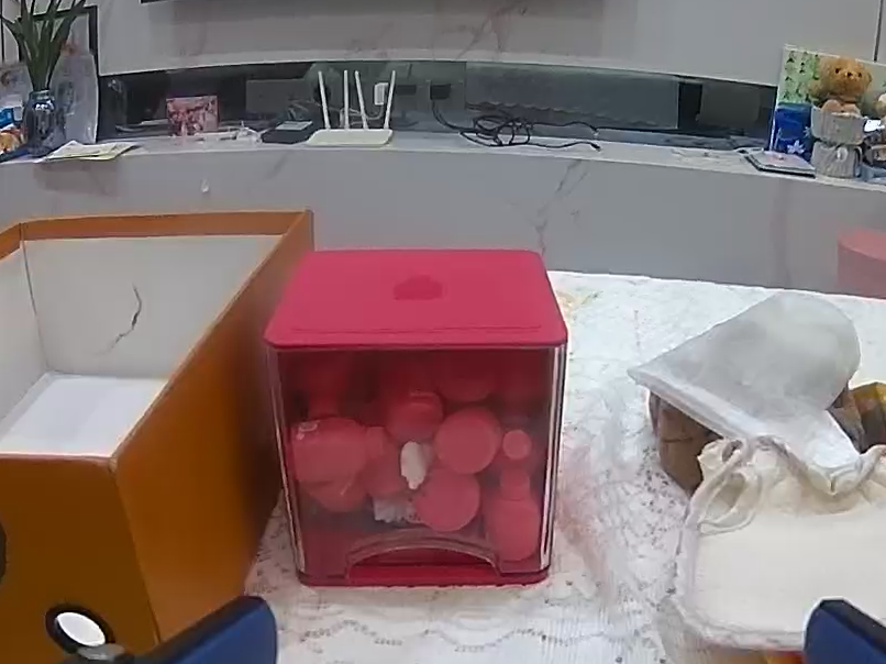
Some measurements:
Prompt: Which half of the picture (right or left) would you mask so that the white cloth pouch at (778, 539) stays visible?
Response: left

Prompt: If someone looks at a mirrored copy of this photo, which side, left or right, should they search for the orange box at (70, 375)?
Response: right

